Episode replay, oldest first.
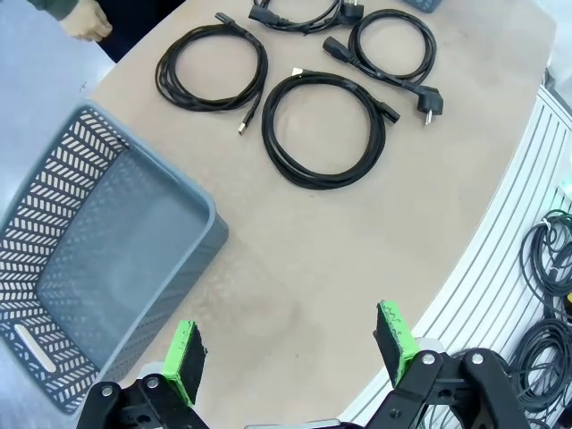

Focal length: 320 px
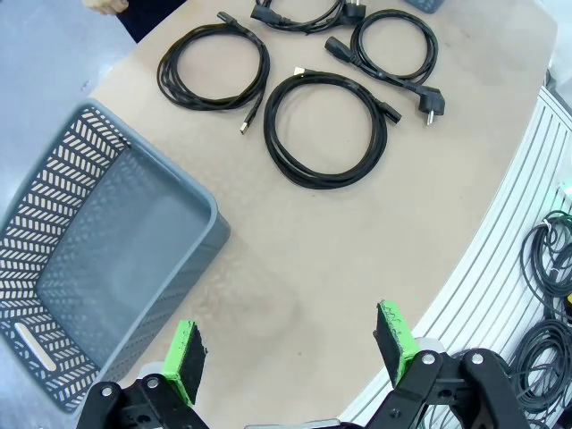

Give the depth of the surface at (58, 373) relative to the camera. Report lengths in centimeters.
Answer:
29.6
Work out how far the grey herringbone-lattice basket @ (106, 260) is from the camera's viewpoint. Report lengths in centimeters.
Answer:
39.7
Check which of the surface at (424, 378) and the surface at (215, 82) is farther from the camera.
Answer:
surface at (215, 82)
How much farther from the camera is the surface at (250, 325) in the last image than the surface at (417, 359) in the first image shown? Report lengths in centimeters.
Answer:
29.8
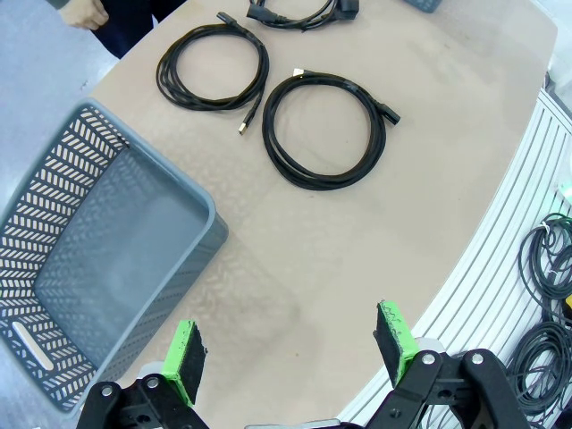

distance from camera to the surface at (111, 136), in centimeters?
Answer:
37.1
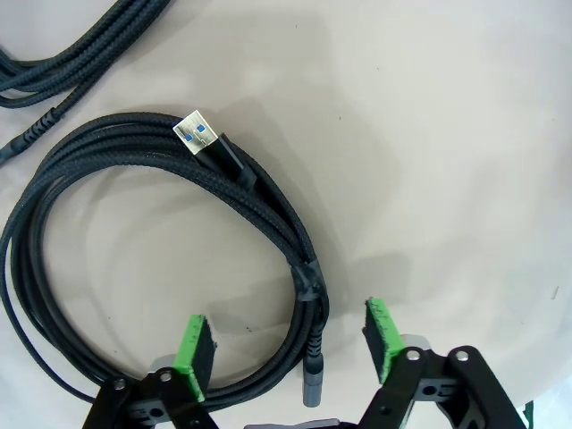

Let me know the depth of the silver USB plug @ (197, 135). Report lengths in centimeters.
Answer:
10.6
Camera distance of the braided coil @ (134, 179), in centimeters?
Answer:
12.5
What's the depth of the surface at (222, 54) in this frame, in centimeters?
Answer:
11.0
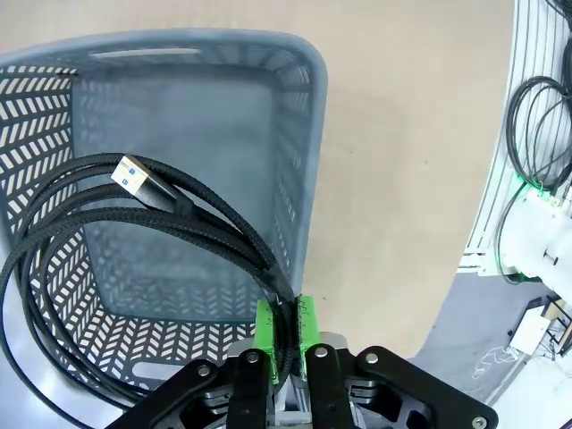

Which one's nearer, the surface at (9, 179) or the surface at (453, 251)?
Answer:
surface at (9, 179)
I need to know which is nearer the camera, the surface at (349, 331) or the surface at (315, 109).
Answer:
surface at (315, 109)
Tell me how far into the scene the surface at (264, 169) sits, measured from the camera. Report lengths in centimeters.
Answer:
30.3
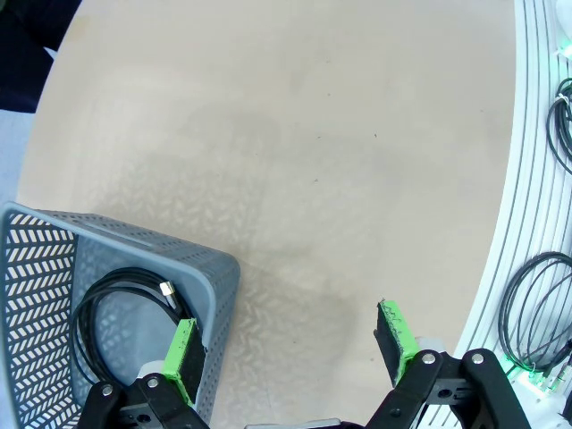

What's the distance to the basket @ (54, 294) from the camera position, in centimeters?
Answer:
30.0
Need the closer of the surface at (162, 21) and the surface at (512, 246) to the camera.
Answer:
surface at (162, 21)
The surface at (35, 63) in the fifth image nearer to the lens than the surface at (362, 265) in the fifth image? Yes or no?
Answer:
Yes
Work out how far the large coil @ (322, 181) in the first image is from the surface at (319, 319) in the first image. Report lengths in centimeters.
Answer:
17.1
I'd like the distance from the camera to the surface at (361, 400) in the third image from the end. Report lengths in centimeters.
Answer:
19.8
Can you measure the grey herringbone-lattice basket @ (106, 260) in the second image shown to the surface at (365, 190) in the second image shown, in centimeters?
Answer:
36.1
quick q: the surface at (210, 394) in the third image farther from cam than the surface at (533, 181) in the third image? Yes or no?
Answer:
No
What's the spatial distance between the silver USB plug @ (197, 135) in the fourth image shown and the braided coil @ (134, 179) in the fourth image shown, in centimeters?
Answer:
4.0
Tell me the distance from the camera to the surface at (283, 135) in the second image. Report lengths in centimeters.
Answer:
42.0
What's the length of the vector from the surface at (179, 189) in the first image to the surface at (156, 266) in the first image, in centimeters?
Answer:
10.5
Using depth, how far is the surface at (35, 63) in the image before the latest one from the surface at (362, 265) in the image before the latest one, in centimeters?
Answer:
37.3
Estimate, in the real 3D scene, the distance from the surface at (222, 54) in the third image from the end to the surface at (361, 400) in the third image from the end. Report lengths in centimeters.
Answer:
22.3
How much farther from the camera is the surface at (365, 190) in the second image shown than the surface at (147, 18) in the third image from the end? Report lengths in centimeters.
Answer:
31.7
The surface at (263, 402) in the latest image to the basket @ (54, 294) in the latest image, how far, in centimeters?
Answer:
27.3
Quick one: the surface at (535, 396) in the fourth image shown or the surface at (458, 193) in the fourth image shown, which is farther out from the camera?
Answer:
surface at (535, 396) in the fourth image shown
